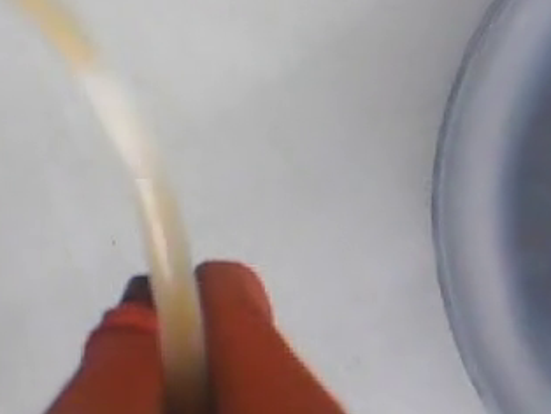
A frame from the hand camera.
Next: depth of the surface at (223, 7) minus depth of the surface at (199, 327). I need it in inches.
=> About 10.5 inches further away.
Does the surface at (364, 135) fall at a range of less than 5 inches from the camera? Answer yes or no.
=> No
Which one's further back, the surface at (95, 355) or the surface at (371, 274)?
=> Farther: the surface at (371, 274)
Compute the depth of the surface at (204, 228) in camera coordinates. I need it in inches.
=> Depth: 14.5 inches.
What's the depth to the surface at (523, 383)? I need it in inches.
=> Roughly 12.1 inches.
